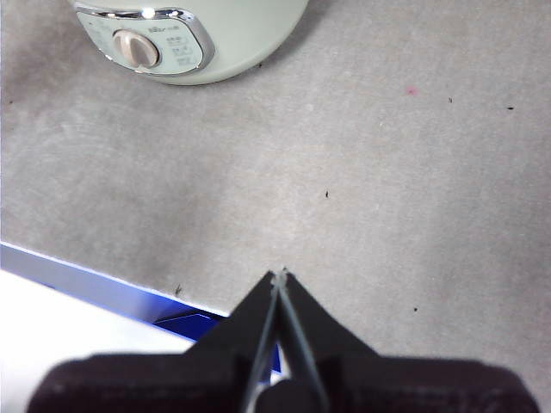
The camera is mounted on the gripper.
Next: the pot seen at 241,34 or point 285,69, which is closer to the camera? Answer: The pot seen at 241,34
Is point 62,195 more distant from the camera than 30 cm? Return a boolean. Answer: True
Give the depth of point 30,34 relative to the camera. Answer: About 49 cm
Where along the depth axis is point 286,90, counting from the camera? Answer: About 40 cm
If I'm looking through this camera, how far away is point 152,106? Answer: About 42 cm
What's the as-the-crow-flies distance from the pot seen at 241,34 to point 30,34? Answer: About 32 cm
